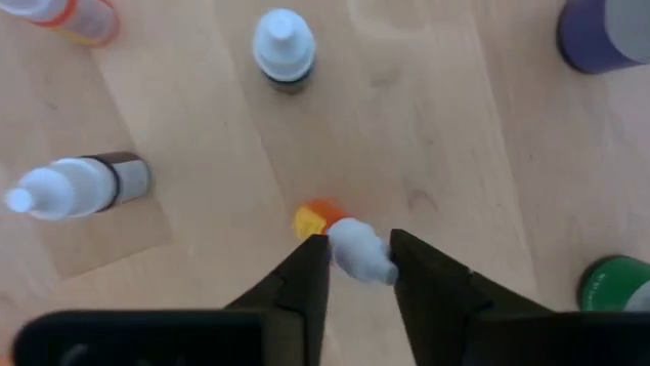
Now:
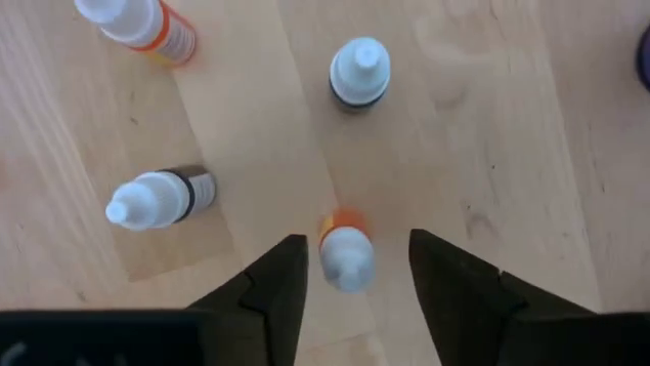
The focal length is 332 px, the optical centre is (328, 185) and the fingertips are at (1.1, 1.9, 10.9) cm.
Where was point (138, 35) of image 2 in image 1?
[40, 8]
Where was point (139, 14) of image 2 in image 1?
out of view
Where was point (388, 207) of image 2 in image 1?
[330, 187]
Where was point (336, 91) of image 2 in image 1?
[262, 68]
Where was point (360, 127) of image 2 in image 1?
[296, 107]
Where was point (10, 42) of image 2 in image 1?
out of view
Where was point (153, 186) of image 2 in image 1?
[67, 172]
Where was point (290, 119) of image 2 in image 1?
[223, 101]
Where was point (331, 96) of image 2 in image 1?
[266, 77]
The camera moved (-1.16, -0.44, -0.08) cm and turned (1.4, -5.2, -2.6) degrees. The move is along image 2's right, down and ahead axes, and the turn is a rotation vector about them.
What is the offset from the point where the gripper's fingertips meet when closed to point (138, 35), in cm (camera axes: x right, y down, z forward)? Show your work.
In image 1: (40, 8)
Lens distortion: small
With the camera's turn undone = (40, 8) rotated by (-1.4, 5.2, 2.6) degrees = (99, 19)
Parallax in x = 99 − 138 = -39 px
Pixels from centre = 99 − 328 = -229 px
Depth = (focal length × move right − pixels from centre × move ahead) ÷ parallax = (332 × (-1.16) − (-229) × (-0.08)) ÷ (-39) = (-385.12 − 18.32) ÷ (-39) = -403.44 ÷ (-39) = 10.3 cm
Right of the camera = (x − centre x) × depth ÷ focal length = (138 − 328) × 10.3 ÷ 332 = -5.9 cm
Down from the camera = (y − centre y) × depth ÷ focal length = (35 − 185) × 10.3 ÷ 332 = -4.7 cm
Offset = (right, down, depth) − fingertips = (-5.9, -4.7, 10.3) − (1.1, 1.9, 10.9) = (-7.0, -6.6, -0.6) cm
Between the fingers? no
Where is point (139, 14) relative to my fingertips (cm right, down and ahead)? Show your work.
In image 1: out of view, so can't triangulate
Depth ≈ 9.3 cm
Right of the camera = (x − centre x) × depth ÷ focal length = (139 − 328) × 9.3 ÷ 332 = -5.3 cm
Down from the camera = (y − centre y) × depth ÷ focal length = (14 − 185) × 9.3 ÷ 332 = -4.8 cm
Offset = (right, down, depth) − fingertips = (-5.3, -4.8, 9.3) − (1.1, 1.9, 10.9) = (-6.4, -6.7, -1.6) cm
Between the fingers? no
